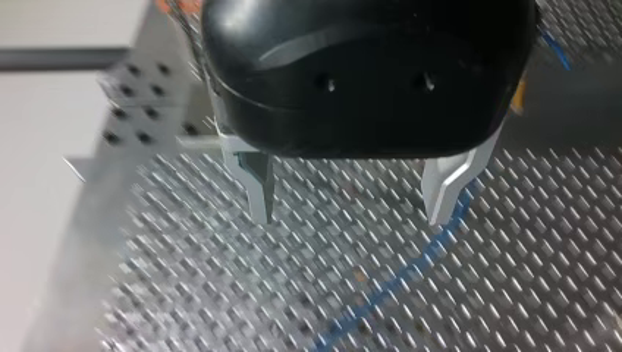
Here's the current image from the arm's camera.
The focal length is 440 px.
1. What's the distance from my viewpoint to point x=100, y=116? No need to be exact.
47 cm
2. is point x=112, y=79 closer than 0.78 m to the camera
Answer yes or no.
yes
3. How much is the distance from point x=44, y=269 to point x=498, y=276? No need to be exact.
35 cm
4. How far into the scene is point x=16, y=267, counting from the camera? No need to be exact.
36 cm
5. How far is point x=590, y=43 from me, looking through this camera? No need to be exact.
47 cm
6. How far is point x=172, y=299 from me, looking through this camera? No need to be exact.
32 cm
